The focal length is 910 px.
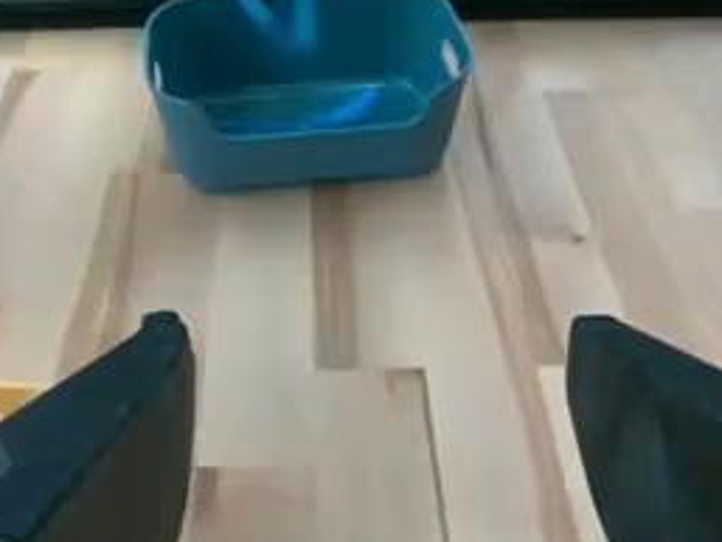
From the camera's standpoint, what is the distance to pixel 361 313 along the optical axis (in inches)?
15.17

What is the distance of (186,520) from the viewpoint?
1.030 feet

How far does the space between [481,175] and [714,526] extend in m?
0.382

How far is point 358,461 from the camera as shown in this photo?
0.333m

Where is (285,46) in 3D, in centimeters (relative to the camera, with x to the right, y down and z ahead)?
(-4.2, -12.2, 48.5)

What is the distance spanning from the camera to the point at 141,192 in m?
0.439

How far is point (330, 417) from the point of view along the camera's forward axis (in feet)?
1.138

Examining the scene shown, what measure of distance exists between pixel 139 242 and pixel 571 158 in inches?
8.63

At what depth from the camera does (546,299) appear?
394 millimetres

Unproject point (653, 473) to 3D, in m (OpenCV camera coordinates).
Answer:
(0.027, 0.019, 0.089)

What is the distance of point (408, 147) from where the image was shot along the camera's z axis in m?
0.433

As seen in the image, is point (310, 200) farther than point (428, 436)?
Yes

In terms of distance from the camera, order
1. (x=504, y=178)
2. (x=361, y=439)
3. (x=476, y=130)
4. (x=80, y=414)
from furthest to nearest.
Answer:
1. (x=476, y=130)
2. (x=504, y=178)
3. (x=361, y=439)
4. (x=80, y=414)

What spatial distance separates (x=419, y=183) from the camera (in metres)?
0.449

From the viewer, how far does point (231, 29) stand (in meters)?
0.473

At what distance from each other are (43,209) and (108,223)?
1.36 inches

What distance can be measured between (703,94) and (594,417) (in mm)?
456

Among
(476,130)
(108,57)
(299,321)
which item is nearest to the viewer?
(299,321)

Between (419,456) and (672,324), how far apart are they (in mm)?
127

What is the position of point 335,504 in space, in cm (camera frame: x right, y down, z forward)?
(-0.9, 8.0, 32.1)

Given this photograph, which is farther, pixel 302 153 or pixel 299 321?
pixel 302 153

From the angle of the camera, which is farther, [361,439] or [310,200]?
[310,200]

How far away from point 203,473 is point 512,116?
264mm
